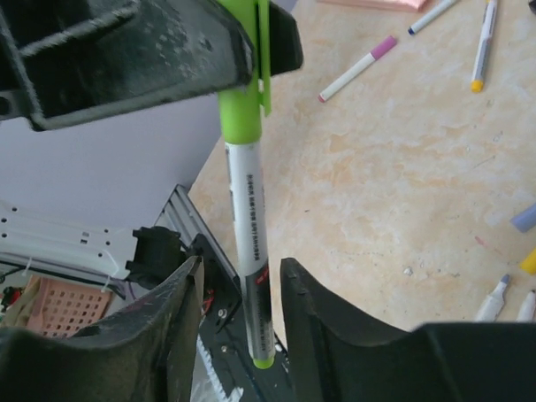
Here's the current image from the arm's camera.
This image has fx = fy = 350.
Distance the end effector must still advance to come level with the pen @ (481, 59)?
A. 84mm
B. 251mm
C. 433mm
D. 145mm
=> B
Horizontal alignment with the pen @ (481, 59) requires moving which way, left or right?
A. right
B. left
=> A
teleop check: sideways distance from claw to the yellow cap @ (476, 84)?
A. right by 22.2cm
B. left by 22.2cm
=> A
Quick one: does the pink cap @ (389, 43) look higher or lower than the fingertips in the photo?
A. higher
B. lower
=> A
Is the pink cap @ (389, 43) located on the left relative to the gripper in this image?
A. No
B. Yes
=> A
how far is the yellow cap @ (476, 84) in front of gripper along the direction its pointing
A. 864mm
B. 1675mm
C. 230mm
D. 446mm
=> C
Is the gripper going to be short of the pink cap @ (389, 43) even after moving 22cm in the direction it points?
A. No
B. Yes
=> B
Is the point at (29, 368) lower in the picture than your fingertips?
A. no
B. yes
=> B
